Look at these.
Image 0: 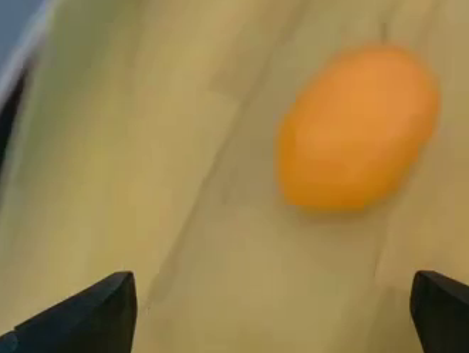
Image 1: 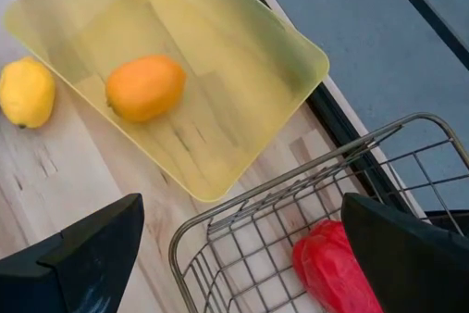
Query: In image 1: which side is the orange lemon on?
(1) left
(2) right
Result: (1) left
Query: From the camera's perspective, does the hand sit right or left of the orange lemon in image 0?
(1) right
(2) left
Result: (2) left
